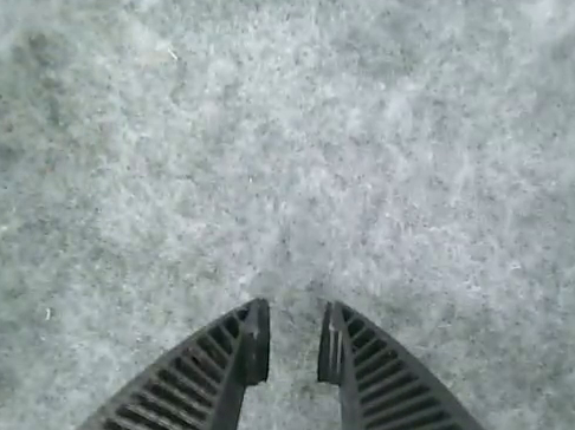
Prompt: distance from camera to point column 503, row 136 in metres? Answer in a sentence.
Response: Point column 503, row 136 appears at a camera distance of 0.146 meters.

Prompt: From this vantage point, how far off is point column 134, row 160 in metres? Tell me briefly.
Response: Point column 134, row 160 is at a depth of 0.150 meters.

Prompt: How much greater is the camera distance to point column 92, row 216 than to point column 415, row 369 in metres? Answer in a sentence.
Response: Point column 92, row 216 is more remote from the camera than point column 415, row 369 by 0.044 meters.

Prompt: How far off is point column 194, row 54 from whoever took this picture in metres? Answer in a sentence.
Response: The z-distance from the camera to point column 194, row 54 is 0.155 meters.

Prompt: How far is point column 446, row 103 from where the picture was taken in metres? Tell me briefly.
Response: The depth of point column 446, row 103 is 0.149 meters.

